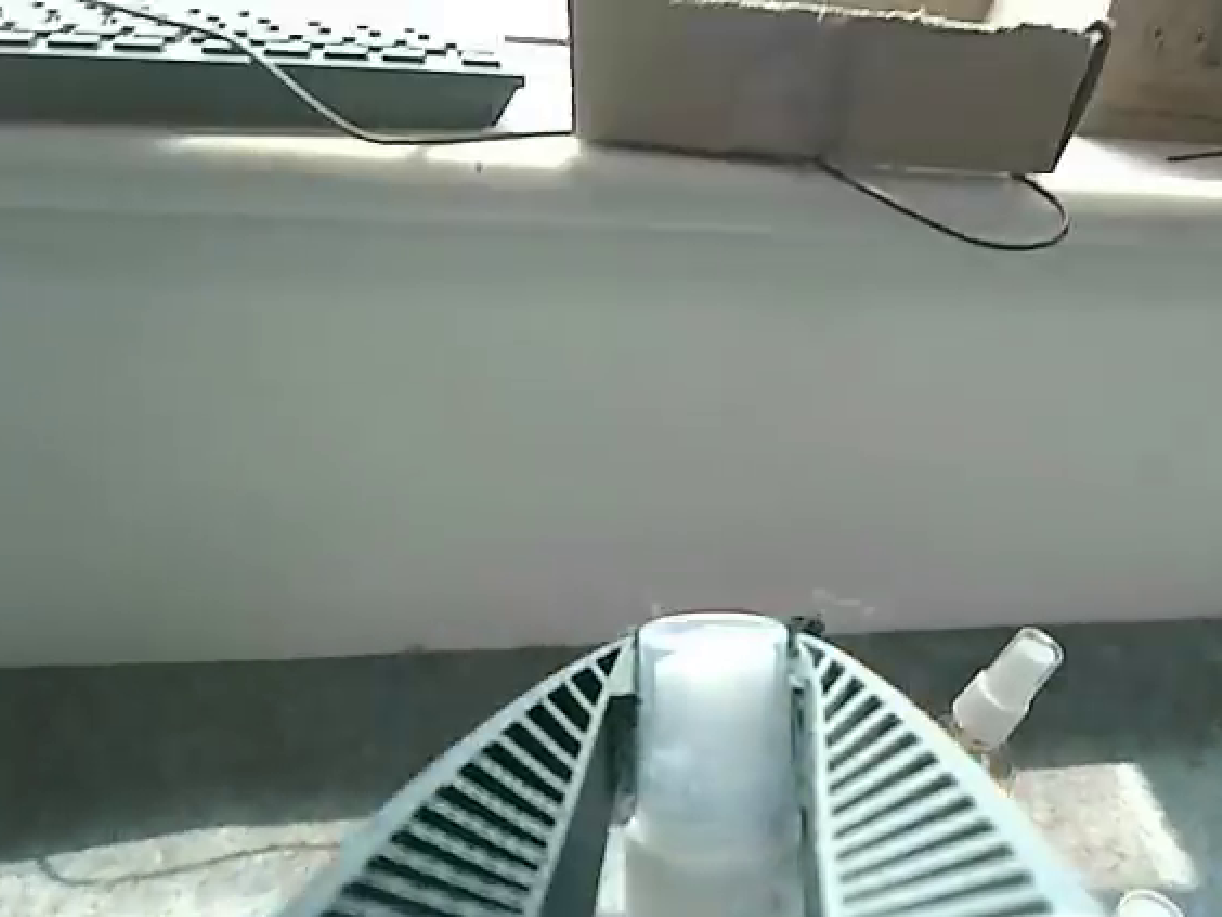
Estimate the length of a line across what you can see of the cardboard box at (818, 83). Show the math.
True size ≈ 17.7 cm
Endpoints: (575, 70), (1086, 98)
Size in the image = √((1086 − 575)² + (98 − 70)²) = 512 px
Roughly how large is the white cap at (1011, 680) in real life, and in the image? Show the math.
True size ≈ 4.6 cm
Endpoints: (968, 736), (1045, 636)
Size in the image = √((1045 − 968)² + (736 − 636)²) = 126 px
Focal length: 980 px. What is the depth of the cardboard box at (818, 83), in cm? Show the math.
Distance from the camera = focal length × true size / size in the image = 980 × 17.7 / 512 = 33.9 cm
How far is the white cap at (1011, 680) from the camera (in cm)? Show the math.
Distance from the camera = focal length × true size / size in the image = 980 × 4.6 / 126 = 35.8 cm
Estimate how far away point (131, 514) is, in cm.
45.6
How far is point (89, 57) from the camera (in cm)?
33.1
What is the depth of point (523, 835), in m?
0.099
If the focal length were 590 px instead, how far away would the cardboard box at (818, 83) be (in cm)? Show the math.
Distance from the camera = focal length × true size / size in the image = 590 × 17.7 / 512 = 20.4 cm
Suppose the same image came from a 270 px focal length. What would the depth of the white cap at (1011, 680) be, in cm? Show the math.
Distance from the camera = focal length × true size / size in the image = 270 × 4.6 / 126 = 9.9 cm
